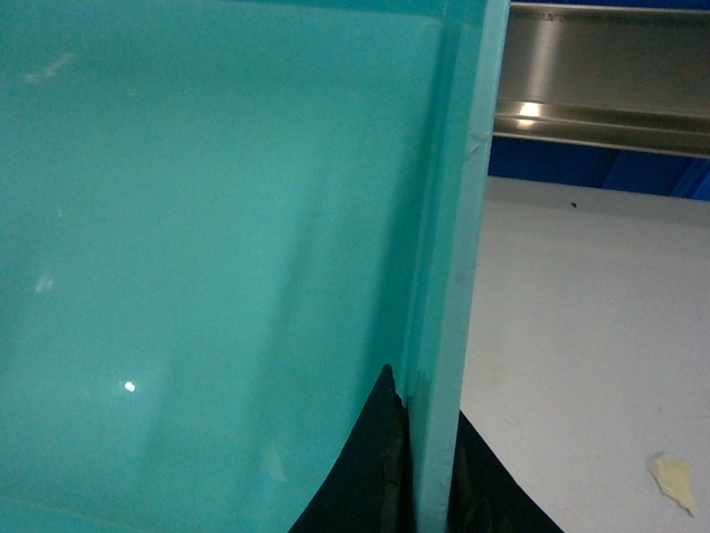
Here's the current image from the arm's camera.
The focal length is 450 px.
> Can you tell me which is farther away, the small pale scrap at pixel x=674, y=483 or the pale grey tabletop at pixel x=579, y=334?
the pale grey tabletop
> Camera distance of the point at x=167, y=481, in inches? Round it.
6 in
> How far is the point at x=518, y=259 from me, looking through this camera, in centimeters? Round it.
40 cm
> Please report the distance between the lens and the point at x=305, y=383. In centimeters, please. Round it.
17 cm
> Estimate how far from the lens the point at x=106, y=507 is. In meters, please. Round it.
0.16 m
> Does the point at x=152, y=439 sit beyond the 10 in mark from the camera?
nope
